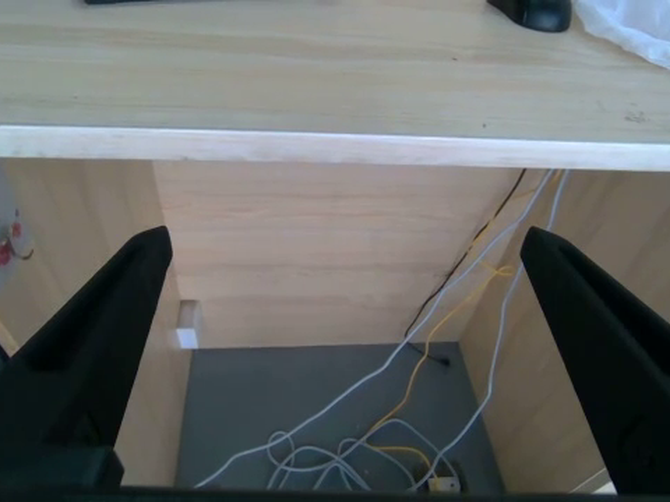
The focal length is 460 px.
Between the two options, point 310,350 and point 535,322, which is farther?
point 310,350

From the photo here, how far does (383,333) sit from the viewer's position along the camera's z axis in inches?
47.46

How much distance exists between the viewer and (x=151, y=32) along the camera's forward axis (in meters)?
0.318

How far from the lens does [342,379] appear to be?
115.4cm

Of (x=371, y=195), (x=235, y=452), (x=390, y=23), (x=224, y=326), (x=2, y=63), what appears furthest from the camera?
(x=224, y=326)

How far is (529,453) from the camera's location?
962 millimetres

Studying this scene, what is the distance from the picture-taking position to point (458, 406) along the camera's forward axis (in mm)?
1149

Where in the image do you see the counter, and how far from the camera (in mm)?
(288, 84), 281 mm

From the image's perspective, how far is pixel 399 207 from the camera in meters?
0.910

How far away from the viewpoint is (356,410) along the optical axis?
1110mm

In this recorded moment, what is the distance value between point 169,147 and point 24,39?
16.4 cm

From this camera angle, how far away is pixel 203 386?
1.093 meters

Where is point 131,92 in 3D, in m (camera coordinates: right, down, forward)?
(-0.117, -0.090, 0.257)

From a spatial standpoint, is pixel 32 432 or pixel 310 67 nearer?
pixel 32 432

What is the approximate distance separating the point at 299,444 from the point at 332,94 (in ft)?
3.098

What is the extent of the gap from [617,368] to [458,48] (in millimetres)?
314

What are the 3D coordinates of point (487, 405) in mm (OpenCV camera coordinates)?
(369, 377, 1117)
